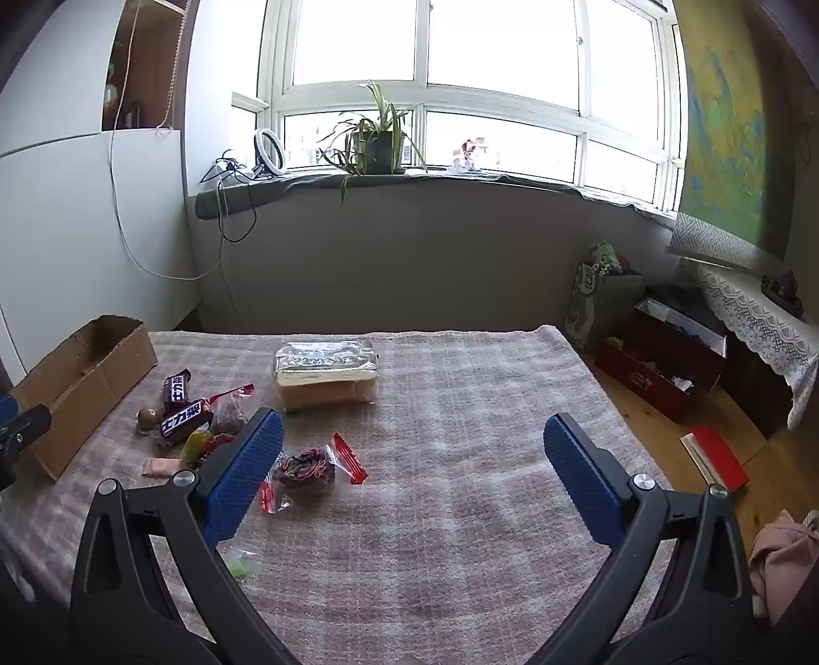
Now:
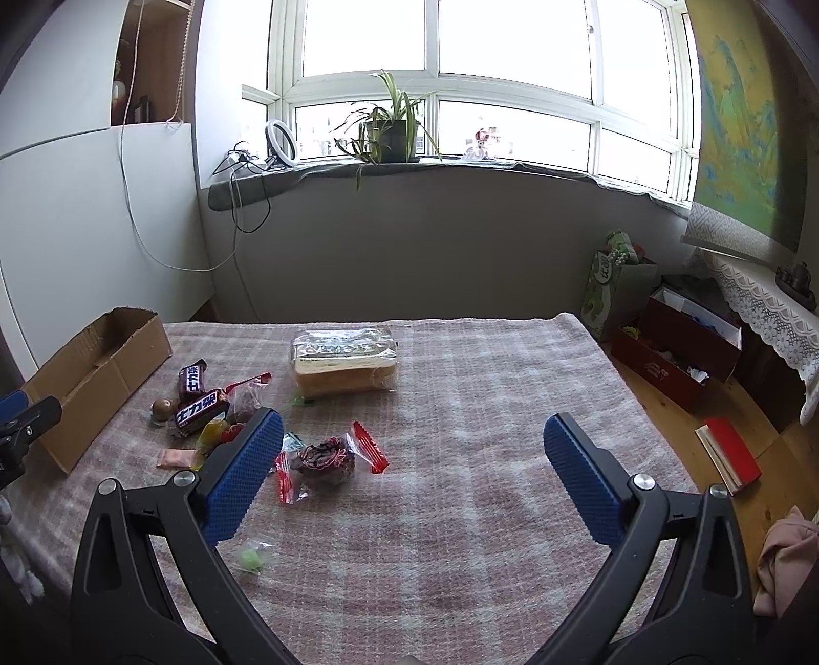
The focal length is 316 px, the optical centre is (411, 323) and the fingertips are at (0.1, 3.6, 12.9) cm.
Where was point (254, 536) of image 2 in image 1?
[238, 544]
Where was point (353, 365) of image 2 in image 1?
[334, 378]
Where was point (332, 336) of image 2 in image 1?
[314, 349]
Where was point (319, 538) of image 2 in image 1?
[300, 547]
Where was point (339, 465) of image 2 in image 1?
[319, 476]
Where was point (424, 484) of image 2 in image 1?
[403, 495]
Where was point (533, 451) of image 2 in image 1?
[512, 463]
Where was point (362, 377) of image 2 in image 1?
[343, 390]
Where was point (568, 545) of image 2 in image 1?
[547, 555]
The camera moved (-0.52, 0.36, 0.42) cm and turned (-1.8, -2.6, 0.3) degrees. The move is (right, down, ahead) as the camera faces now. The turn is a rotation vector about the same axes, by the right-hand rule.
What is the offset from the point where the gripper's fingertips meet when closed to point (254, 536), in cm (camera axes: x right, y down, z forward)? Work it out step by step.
Same point in image 1: (238, 544)
Lens distortion: too large to triangulate
Estimated depth ≈ 16.8 cm
Right of the camera ≈ -11.3 cm
Down from the camera ≈ 15.3 cm
From the fingertips = (right, down, depth) − fingertips = (-11.3, 15.3, 16.8) − (0.1, 3.6, 12.9) = (-11.4, 11.7, 3.9) cm
Would the fingertips close on that exact spot? no
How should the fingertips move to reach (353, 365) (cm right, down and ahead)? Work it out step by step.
Same point in image 1: (334, 378)
Lens distortion: small
With the camera's turn undone = (334, 378) rotated by (1.8, 2.6, -0.3) degrees = (350, 368)
Shift in x = 350 − 353 = -3 px, too small to triangulate
Estimated depth ≈ 30.1 cm
Right of the camera = (x − centre x) × depth ÷ focal length = (353 − 411) × 30.1 ÷ 316 = -5.5 cm
Down from the camera = (y − centre y) × depth ÷ focal length = (365 − 323) × 30.1 ÷ 316 = 4.0 cm
From the fingertips = (right, down, depth) − fingertips = (-5.5, 4.0, 30.1) − (0.1, 3.6, 12.9) = (-5.6, 0.4, 17.2) cm
Would the fingertips close on that exact spot? no
